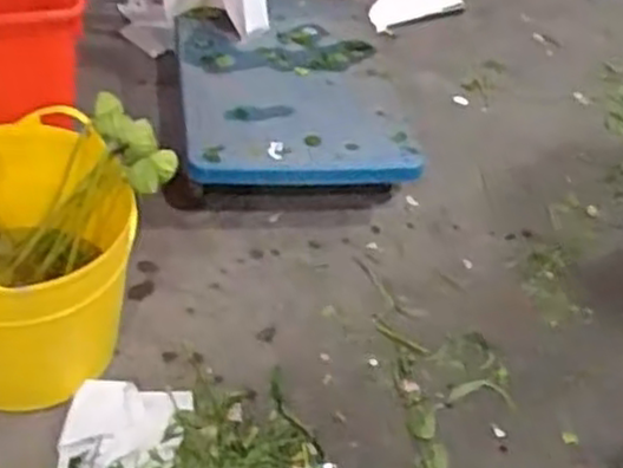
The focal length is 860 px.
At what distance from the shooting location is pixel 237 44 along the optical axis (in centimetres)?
245.3

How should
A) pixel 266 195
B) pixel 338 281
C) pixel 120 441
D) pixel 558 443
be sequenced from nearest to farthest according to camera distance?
pixel 120 441, pixel 558 443, pixel 338 281, pixel 266 195

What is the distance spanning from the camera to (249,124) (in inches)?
88.66

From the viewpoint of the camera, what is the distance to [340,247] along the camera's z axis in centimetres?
231.4

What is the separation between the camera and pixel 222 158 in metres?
2.08

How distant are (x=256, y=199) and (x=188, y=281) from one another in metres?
0.42

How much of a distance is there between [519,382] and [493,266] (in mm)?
309

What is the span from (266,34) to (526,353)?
115.1cm

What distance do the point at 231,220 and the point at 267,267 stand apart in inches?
7.79

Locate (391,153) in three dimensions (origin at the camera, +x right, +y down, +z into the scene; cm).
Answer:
(20.1, -20.5, 218.8)

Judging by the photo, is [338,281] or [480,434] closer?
[480,434]

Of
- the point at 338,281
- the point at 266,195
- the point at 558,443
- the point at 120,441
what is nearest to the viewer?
the point at 120,441

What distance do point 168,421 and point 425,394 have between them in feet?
1.86

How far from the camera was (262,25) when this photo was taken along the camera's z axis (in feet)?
8.51

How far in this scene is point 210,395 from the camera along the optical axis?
1.82m

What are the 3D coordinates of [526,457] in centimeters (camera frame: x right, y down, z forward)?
(46.0, 47.9, 187.4)

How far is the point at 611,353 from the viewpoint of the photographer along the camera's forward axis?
2.21 metres

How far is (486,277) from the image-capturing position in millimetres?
2287

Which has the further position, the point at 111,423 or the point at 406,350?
the point at 406,350

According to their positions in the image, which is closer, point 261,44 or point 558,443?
point 558,443

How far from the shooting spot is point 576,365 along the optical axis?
2.24 m

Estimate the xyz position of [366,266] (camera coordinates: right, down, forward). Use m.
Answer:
(0.137, 0.081, 2.168)

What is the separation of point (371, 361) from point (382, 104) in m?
0.75
